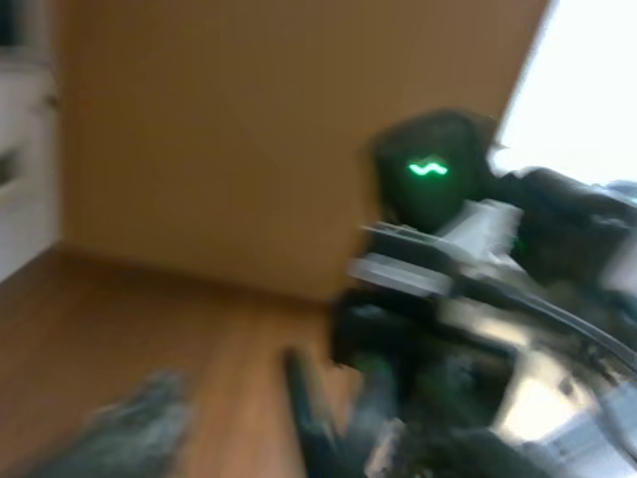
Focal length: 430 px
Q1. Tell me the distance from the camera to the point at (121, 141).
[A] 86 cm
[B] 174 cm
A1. [A] 86 cm

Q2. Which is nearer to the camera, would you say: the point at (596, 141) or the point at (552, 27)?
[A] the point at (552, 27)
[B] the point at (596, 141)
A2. [A] the point at (552, 27)

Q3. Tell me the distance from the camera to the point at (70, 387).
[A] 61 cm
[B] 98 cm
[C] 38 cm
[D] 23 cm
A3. [A] 61 cm

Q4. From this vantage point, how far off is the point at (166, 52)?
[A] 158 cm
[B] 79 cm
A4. [B] 79 cm

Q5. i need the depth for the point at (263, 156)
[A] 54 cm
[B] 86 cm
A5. [B] 86 cm

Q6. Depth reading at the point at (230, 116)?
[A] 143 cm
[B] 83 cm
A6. [B] 83 cm

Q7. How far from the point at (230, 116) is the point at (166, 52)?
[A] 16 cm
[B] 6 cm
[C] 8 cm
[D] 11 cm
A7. [A] 16 cm

